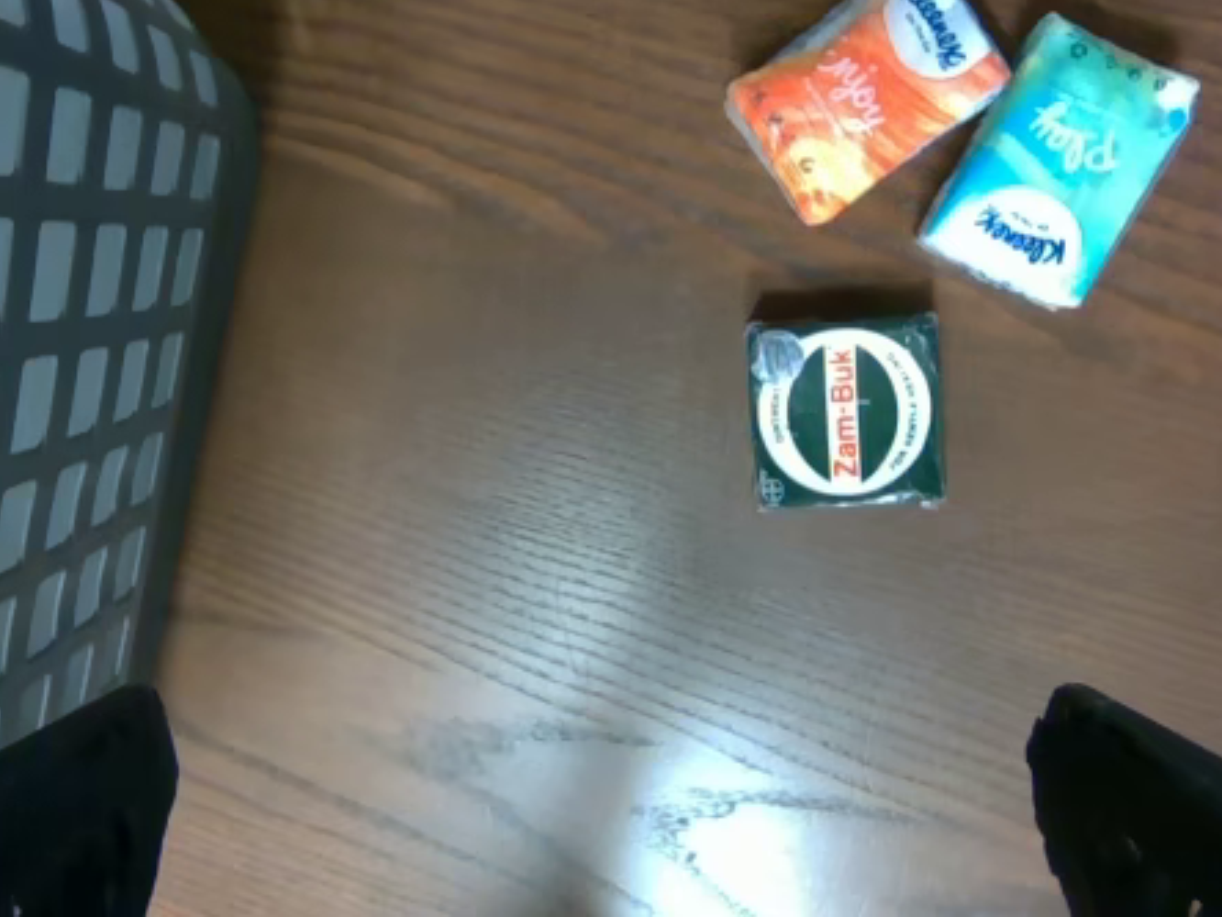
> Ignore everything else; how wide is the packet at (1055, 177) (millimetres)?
roughly 52 mm
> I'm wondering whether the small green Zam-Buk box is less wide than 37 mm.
no
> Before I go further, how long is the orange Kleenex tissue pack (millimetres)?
roughly 75 mm
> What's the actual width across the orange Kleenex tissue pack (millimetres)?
roughly 50 mm
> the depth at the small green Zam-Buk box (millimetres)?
roughly 292 mm
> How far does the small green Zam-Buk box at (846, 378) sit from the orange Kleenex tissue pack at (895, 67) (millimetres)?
roughly 96 mm
